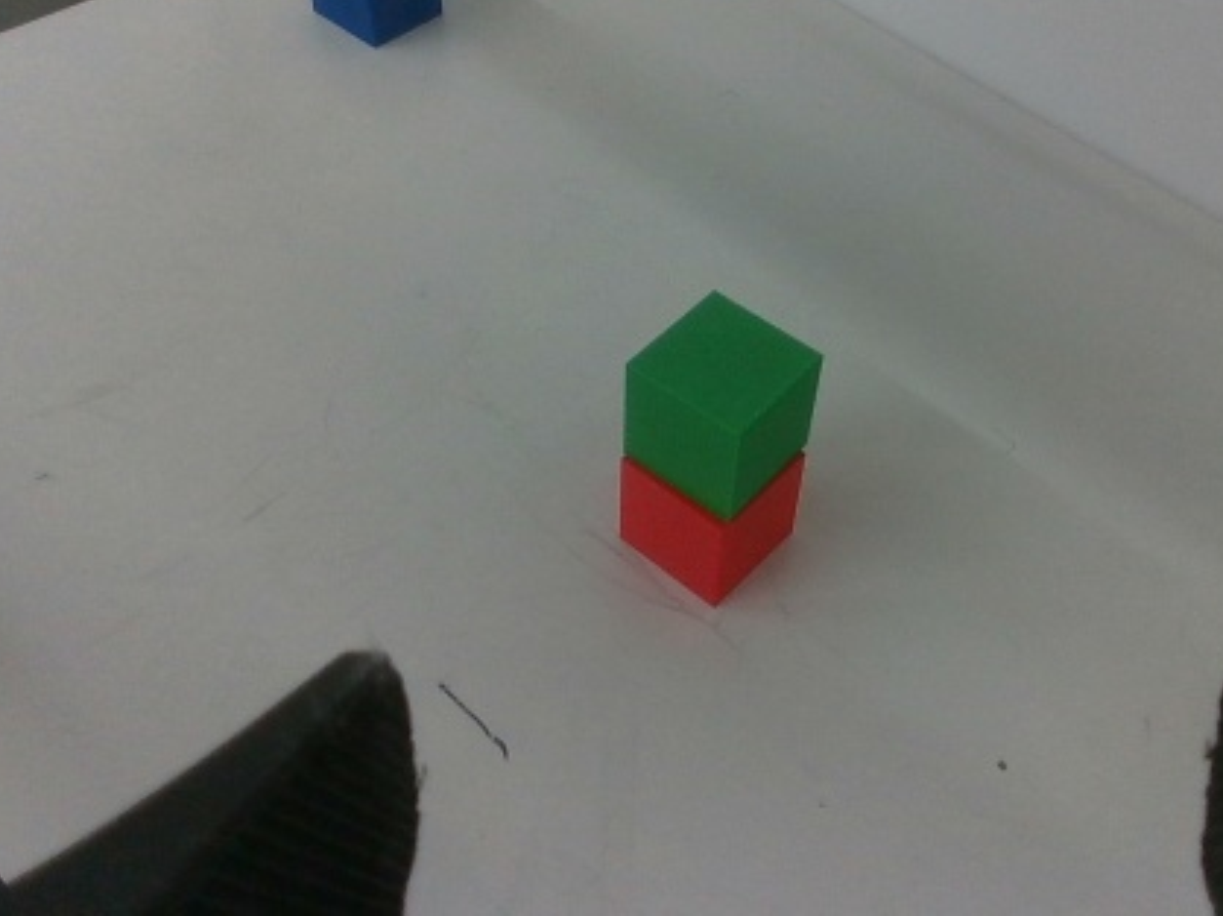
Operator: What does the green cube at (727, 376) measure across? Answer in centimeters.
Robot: 6.7 cm
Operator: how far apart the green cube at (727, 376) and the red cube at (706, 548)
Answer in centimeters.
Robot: 7.3 cm
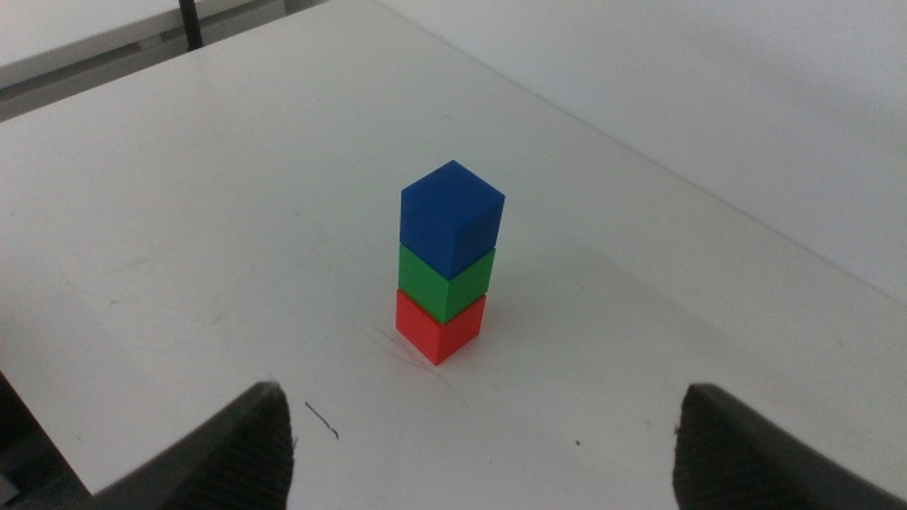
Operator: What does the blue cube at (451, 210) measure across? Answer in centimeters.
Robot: 7.2 cm
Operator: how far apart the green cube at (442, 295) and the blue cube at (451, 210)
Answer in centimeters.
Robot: 6.8 cm
